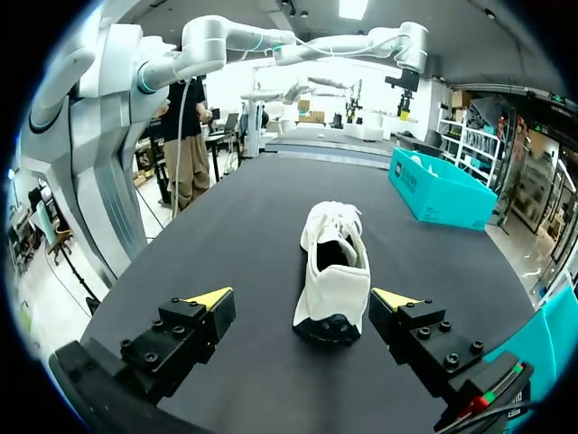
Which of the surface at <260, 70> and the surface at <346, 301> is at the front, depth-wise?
the surface at <346, 301>
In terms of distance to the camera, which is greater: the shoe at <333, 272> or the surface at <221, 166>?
the surface at <221, 166>
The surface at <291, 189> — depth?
0.590 meters
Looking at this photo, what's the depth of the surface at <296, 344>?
0.204 meters
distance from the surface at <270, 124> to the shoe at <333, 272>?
4.589 meters
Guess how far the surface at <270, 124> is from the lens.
4.017 meters
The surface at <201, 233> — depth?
0.380 meters
